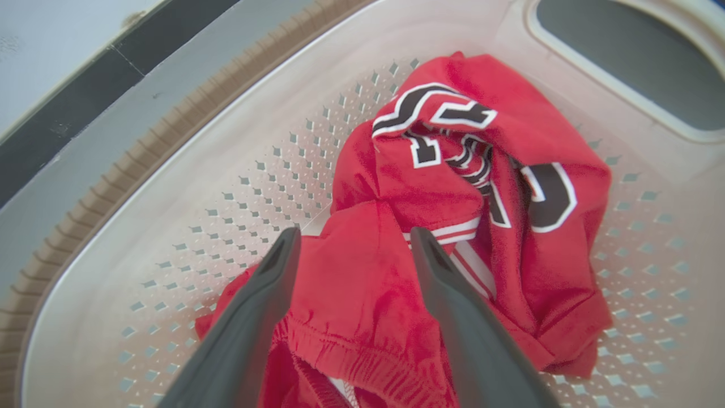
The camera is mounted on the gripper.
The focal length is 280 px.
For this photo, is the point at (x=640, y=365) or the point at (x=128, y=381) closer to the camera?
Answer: The point at (x=640, y=365).
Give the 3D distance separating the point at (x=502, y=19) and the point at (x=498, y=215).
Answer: 3.7 inches.
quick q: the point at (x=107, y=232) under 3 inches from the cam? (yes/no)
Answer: No.
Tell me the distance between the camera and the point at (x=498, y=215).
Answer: 5.6 inches.
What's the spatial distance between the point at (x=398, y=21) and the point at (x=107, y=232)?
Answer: 6.6 inches.
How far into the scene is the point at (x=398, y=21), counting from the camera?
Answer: 5.4 inches.
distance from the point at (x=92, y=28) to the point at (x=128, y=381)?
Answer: 12.6 inches.
